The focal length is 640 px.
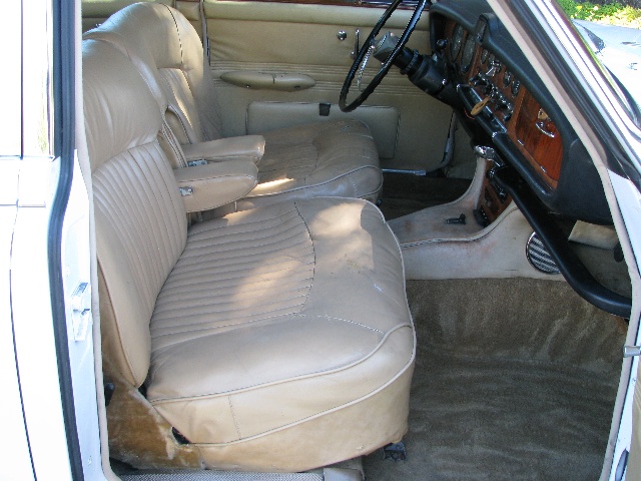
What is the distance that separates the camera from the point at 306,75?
109 inches

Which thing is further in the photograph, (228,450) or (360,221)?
(360,221)

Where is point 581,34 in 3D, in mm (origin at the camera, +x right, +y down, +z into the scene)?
(418, -330, 1028)

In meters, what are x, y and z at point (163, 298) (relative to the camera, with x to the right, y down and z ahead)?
(-0.38, 0.14, 1.55)

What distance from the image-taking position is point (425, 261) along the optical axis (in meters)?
2.07

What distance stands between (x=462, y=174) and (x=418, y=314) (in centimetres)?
100

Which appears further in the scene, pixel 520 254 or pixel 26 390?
pixel 520 254

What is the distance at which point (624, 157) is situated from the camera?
958 millimetres

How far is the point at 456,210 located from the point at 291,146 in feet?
2.37

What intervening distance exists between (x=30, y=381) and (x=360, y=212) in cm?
113

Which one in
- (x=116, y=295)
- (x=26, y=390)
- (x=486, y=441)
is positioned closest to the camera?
(x=26, y=390)

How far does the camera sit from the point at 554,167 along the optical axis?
148 cm

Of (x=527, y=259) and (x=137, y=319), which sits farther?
(x=527, y=259)

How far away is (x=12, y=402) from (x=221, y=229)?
3.36 ft

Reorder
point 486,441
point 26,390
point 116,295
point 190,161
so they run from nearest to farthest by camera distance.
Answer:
point 26,390
point 116,295
point 486,441
point 190,161

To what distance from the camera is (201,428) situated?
4.17 ft

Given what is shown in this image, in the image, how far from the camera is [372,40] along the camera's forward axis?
2314 mm

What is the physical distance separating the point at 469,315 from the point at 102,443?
1.33 m

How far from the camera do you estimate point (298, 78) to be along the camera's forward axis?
2.77 metres

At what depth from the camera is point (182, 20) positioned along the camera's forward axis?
2320 millimetres

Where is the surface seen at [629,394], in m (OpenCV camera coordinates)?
(0.47, 0.23, 0.97)

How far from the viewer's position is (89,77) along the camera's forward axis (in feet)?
4.45

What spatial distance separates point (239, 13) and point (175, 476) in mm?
1965
